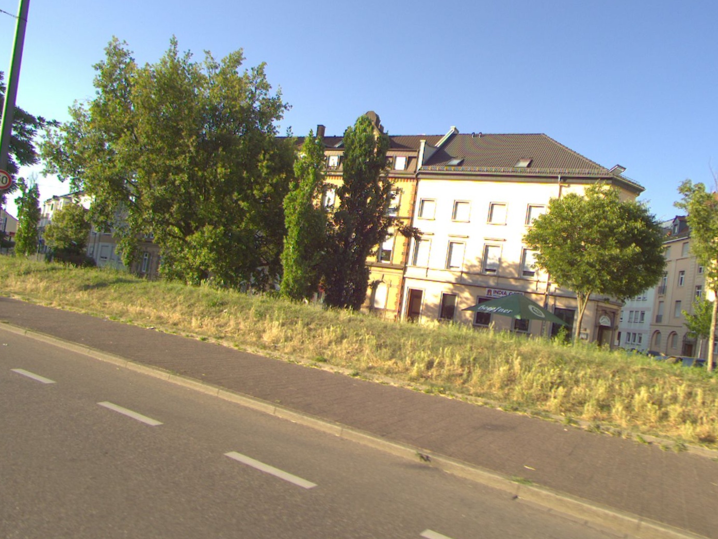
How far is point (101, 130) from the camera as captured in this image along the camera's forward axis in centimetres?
2351

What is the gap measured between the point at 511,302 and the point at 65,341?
65.6ft

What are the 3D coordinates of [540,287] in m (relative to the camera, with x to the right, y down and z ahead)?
(11.98, 1.11, 32.57)

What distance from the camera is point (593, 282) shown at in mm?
19267

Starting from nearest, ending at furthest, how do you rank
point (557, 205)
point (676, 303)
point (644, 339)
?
point (557, 205), point (676, 303), point (644, 339)

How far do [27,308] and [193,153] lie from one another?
35.4ft

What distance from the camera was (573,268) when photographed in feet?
65.9

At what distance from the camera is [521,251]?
33.5 metres

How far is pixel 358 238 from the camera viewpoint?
81.7 ft

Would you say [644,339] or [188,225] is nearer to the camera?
[188,225]

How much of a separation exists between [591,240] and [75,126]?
78.9 feet

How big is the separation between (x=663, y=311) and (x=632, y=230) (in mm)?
45443

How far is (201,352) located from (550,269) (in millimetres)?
17150

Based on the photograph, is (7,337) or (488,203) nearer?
(7,337)

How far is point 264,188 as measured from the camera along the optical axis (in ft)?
73.1

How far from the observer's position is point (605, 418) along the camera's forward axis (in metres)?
7.24

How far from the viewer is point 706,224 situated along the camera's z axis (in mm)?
12000

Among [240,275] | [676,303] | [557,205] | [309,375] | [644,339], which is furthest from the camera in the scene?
[644,339]

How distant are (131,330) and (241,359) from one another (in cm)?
354

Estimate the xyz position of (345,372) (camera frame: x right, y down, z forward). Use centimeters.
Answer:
(-23, 179, 918)

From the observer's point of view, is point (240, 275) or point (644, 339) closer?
point (240, 275)

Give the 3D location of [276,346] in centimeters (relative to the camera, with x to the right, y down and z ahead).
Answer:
(-167, 153, 1059)

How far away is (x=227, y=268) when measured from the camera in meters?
22.6
